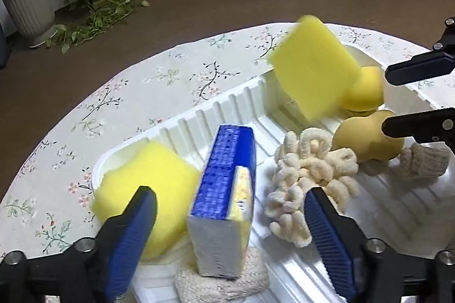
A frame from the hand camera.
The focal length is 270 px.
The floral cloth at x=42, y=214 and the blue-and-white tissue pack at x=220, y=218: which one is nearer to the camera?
the blue-and-white tissue pack
